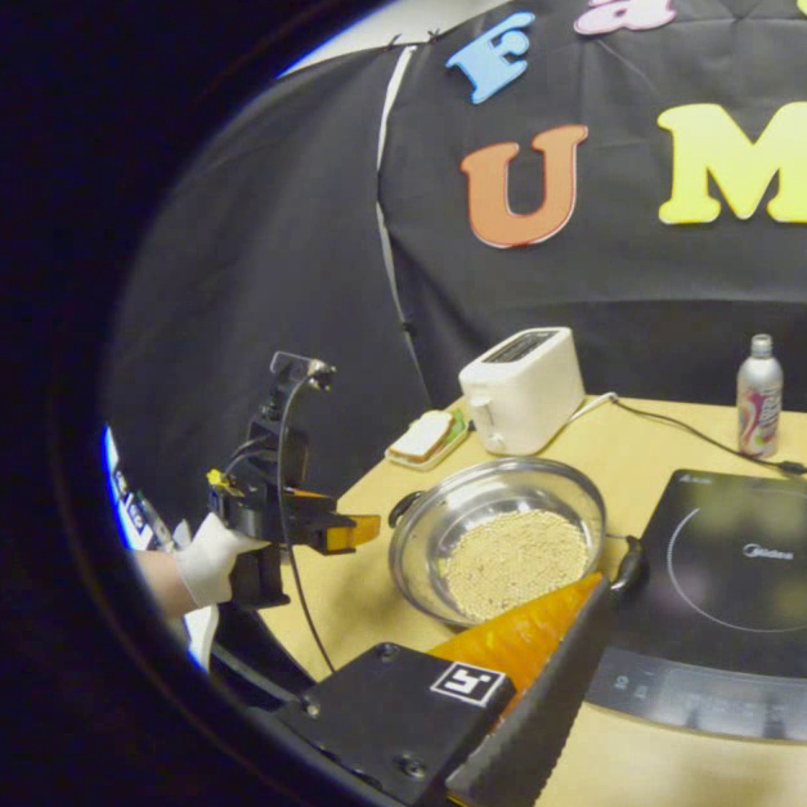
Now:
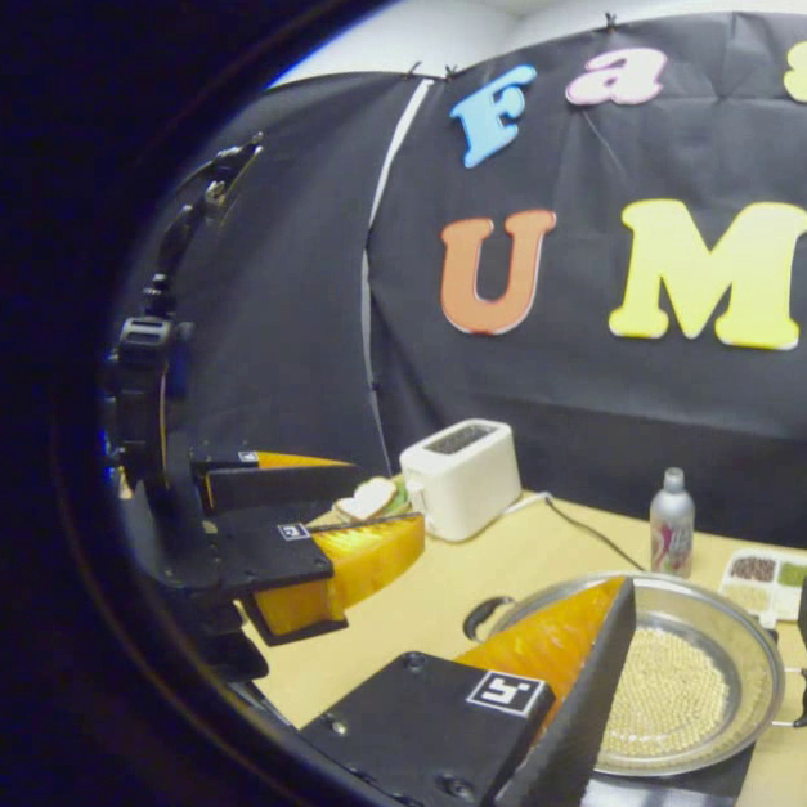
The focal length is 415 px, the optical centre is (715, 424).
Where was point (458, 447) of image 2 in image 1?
[519, 355]
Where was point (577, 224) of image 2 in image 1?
[611, 133]
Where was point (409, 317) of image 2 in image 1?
[437, 247]
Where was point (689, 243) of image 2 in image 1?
[731, 138]
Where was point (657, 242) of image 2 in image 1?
[698, 139]
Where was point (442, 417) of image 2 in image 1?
[486, 338]
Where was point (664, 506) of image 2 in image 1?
[753, 373]
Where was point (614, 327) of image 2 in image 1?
[665, 217]
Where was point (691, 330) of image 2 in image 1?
[744, 212]
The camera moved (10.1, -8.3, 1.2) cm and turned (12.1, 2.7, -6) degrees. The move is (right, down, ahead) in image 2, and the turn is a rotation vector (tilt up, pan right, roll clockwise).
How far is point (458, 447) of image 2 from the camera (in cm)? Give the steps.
In image 1: (519, 355)
Lens distortion: too large to triangulate
Depth by eye ≈ 61.8 cm
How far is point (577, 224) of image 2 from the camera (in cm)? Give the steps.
In image 1: (611, 133)
Lens distortion: too large to triangulate
Depth by eye ≈ 70.5 cm
